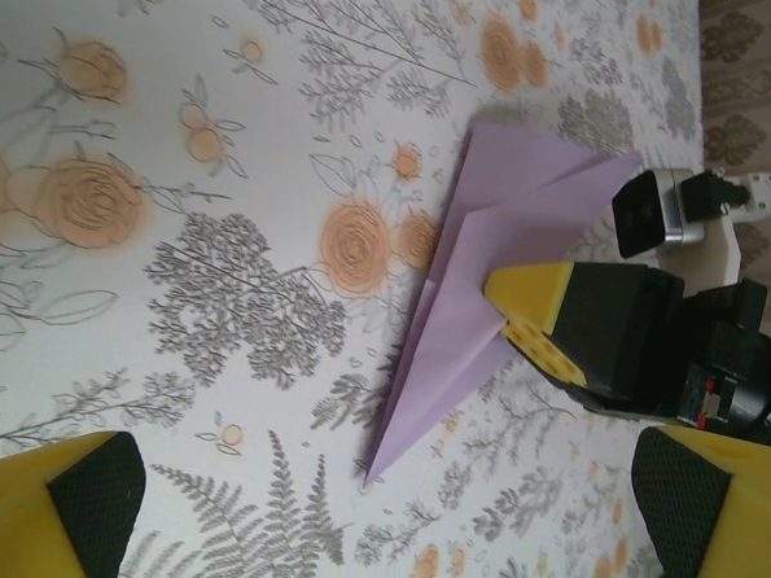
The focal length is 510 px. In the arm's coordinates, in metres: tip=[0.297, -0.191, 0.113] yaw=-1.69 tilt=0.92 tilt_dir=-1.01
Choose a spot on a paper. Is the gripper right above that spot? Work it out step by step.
Paper: at (531, 189)
Spot straight below the gripper: (167, 392)
Gap right in the picture ≈ 0.193 m
Gap up in the picture ≈ 0.091 m
Picture right, in the arm's axes = (cos(yaw), sin(yaw)) = (cos(-1.69), sin(-1.69)) = (-0.119, -0.993)
Picture up, in the arm's axes = (-sin(yaw), cos(yaw)) = (0.993, -0.119)
Move = gap right · picture right + gap up · picture up = 0.193 · (-0.119, -0.993) + 0.091 · (0.993, -0.119) = (0.067, -0.202) m
Goal = tip + move = (0.297, -0.191) + (0.067, -0.202) = (0.364, -0.393) m
Length of the move = √(0.067² + (-0.202)²) = 0.213 m
Lined up (within 0.02 m)? 0.213 ≥ 0.02, so no
